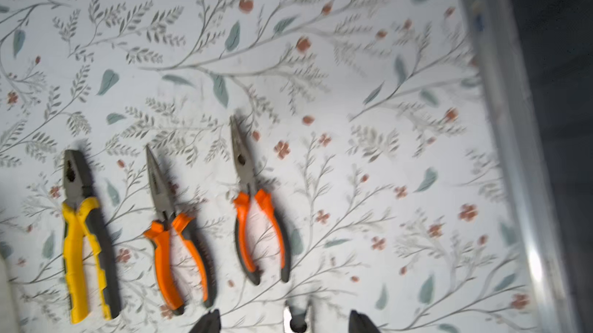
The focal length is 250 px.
<question>Is a right pan the correct fix for the yellow-handled combination pliers at [82, 215] being off-centre?</question>
<answer>No.</answer>
<question>Which direction, left or right, should a viewer glance to move from the yellow-handled combination pliers at [82, 215] over to the orange pliers at [243, 156] in this picture?</question>
<answer>Right.</answer>
<question>As the wrist camera sees it, which direction, left or right, brings the gripper toward contact with the orange pliers at [243, 156]?</question>
<answer>Left.</answer>
